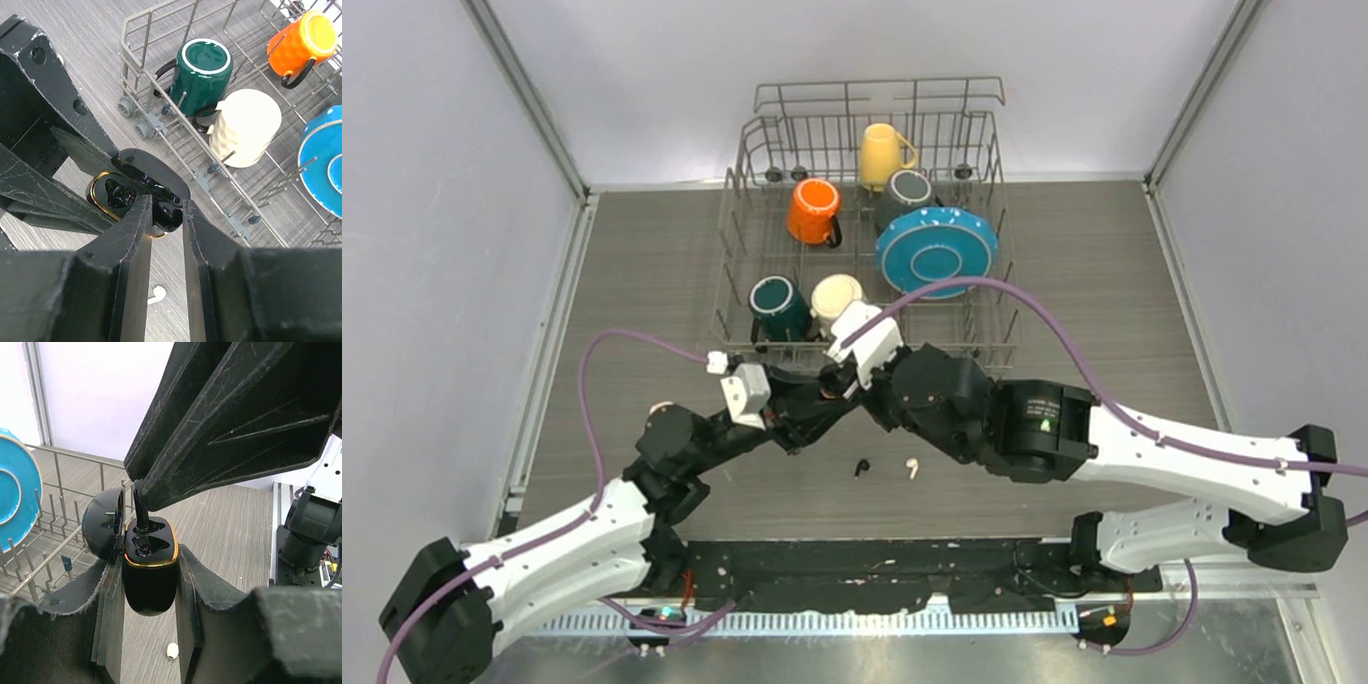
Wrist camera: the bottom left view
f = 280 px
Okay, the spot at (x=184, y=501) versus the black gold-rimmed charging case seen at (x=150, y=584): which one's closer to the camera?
The black gold-rimmed charging case seen at (x=150, y=584)
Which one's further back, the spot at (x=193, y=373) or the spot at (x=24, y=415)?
The spot at (x=24, y=415)
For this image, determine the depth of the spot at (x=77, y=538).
About 20.1 inches
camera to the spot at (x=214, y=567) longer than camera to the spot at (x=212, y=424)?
Yes
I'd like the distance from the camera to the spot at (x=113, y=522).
About 4.1 inches
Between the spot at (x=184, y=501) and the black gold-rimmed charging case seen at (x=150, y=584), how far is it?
About 21.9 inches
